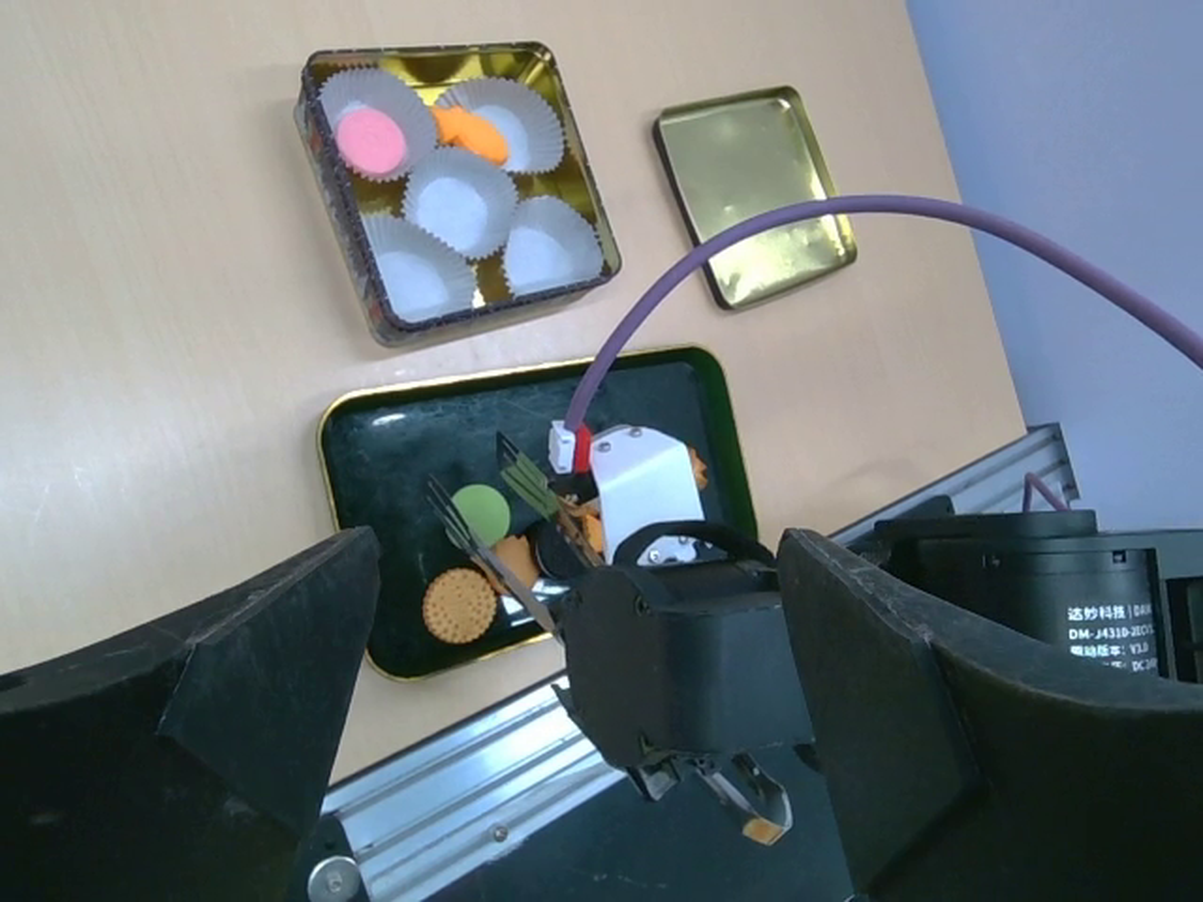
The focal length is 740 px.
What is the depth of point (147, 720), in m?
0.077
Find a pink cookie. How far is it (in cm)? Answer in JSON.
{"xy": [369, 139], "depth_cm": 47.1}
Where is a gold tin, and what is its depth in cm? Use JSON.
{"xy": [427, 70], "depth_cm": 47.7}
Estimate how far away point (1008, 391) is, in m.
0.808
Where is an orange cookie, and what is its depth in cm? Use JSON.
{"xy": [461, 600], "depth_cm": 47.5}
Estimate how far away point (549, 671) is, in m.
0.517
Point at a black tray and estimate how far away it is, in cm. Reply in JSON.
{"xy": [386, 440], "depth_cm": 47.3}
